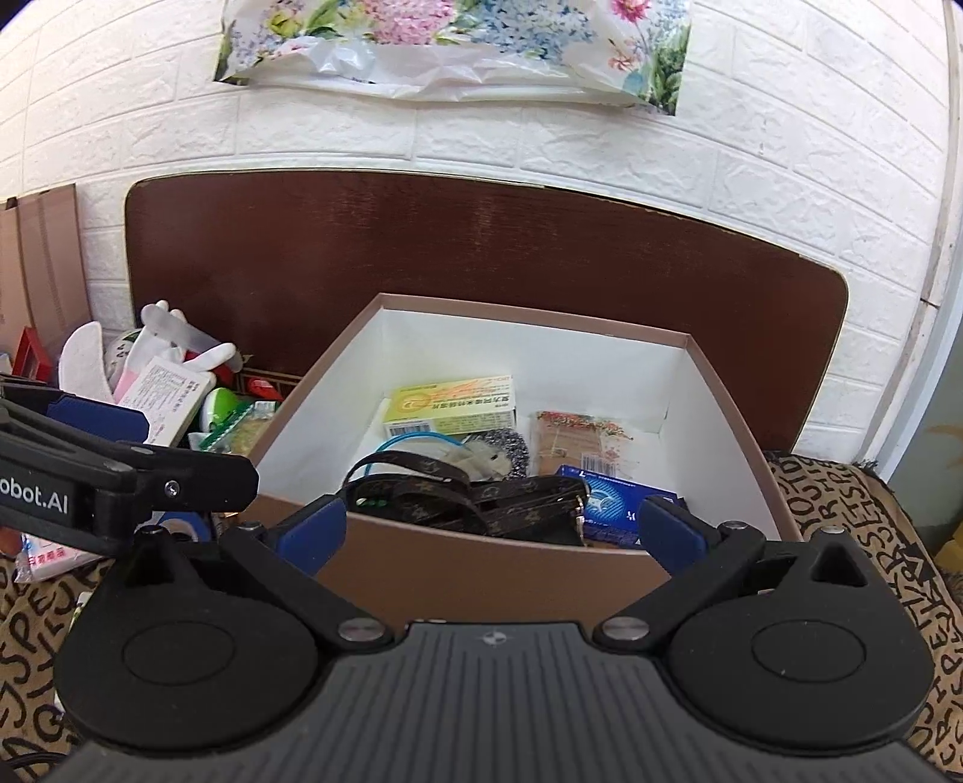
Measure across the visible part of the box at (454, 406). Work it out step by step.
Physical span ≈ 12.2 cm
Edge pixels: (384, 414), (514, 401)
Span in the image = √((514 − 384)² + (414 − 401)²) = 131 px
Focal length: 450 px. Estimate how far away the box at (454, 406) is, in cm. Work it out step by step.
Depth = focal length × physical span / span in the image = 450 × 12.2 / 131 = 41.9 cm
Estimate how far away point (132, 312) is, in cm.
45.2
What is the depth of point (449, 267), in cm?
40.8
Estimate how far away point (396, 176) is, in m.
0.37
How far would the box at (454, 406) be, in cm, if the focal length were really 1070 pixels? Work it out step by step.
Depth = focal length × physical span / span in the image = 1070 × 12.2 / 131 = 99.6 cm
